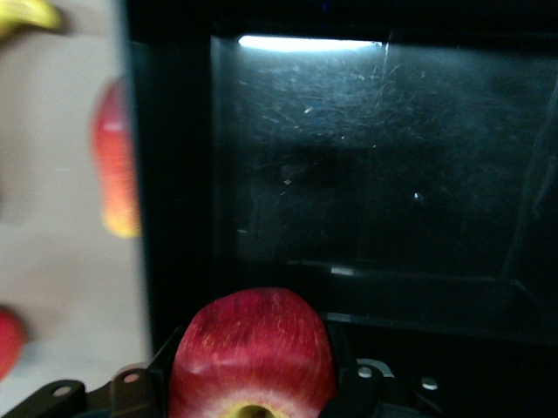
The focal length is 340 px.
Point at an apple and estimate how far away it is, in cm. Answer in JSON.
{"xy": [255, 359], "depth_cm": 11.6}
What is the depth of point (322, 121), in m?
0.237
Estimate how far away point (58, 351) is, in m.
0.335
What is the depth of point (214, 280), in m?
0.287
